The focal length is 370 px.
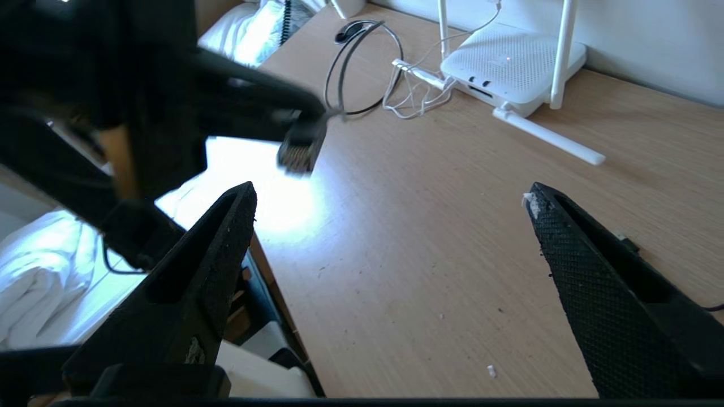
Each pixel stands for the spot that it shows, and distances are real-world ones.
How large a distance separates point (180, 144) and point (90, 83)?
1.77 inches

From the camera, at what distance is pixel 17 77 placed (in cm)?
15.7

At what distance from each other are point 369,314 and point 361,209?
17.1 cm

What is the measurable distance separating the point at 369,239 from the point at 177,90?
1.330ft

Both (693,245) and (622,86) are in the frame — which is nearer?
(693,245)

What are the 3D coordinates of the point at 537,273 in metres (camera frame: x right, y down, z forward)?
(0.192, 0.074, 0.400)

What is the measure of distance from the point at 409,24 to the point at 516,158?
457mm

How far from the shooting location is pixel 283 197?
0.701 m

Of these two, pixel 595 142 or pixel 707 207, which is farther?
pixel 595 142

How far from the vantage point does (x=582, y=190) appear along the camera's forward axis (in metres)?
0.420

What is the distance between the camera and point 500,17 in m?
0.580

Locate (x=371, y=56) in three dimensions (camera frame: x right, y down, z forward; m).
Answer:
(0.019, -0.331, 0.806)

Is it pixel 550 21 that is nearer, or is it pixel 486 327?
pixel 486 327

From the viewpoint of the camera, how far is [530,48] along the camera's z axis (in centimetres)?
51.2

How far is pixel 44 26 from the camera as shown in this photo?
0.490ft

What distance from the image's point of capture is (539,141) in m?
0.479

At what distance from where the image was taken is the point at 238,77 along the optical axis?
0.153 meters
